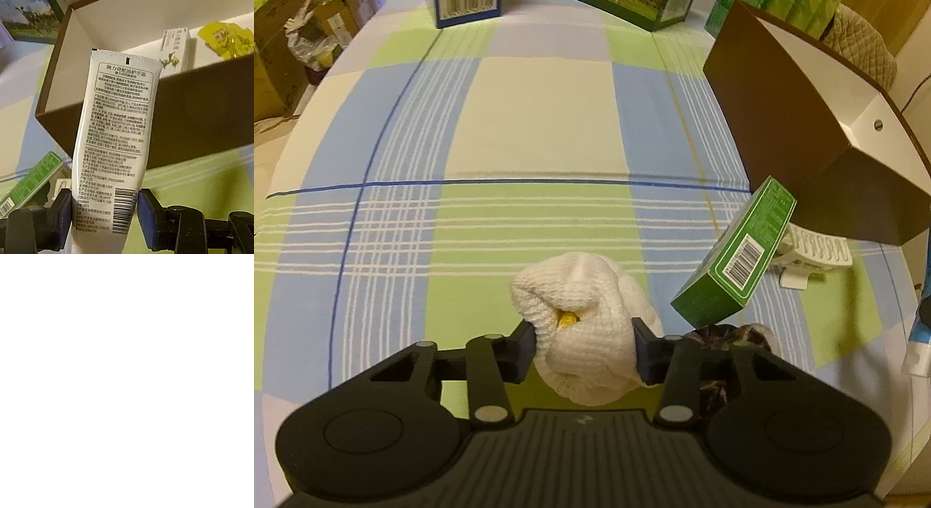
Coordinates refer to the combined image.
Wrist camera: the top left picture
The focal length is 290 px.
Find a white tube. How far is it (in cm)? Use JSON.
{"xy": [117, 137], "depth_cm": 12.0}
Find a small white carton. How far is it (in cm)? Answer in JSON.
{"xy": [177, 49], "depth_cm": 38.1}
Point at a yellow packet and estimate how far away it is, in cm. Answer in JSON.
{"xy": [226, 40], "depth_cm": 36.3}
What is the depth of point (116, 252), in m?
0.125
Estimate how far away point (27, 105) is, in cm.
50.0
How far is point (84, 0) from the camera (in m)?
0.410
